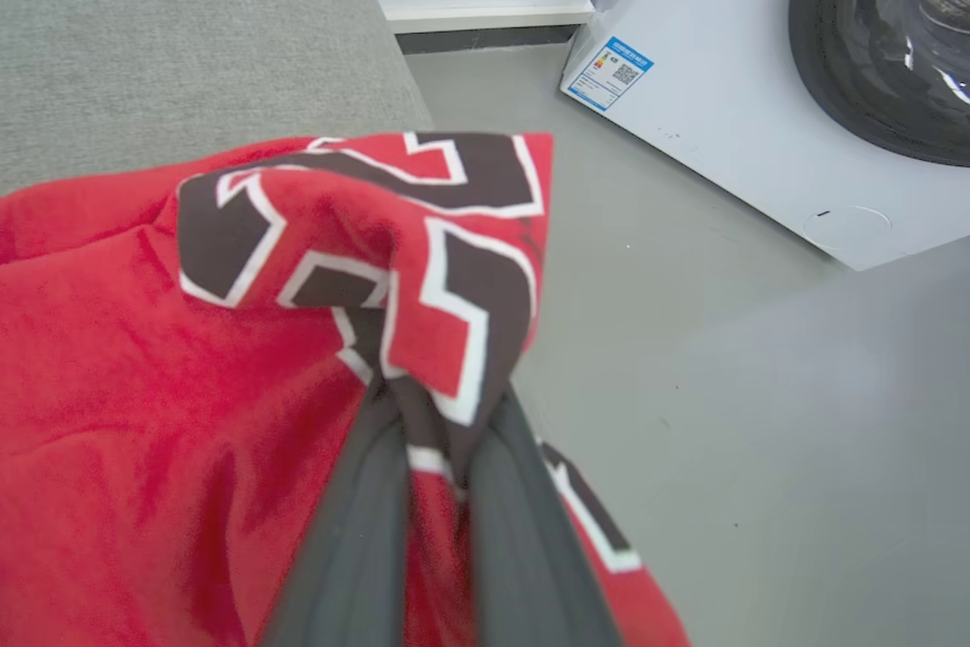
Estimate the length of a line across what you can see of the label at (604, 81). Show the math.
True size ≈ 9.1 cm
Opposite edges: (587, 102), (632, 50)
Apparent size = √((632 − 587)² + (102 − 50)²) = 69 px
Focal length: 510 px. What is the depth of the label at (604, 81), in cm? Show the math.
Distance from the camera = focal length × true size / apparent size = 510 × 9.1 / 69 = 67.3 cm
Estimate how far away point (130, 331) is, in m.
0.145
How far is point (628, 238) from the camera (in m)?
0.714
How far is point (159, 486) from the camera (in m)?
0.135
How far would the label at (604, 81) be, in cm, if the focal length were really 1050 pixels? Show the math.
Distance from the camera = focal length × true size / apparent size = 1050 × 9.1 / 69 = 138.5 cm
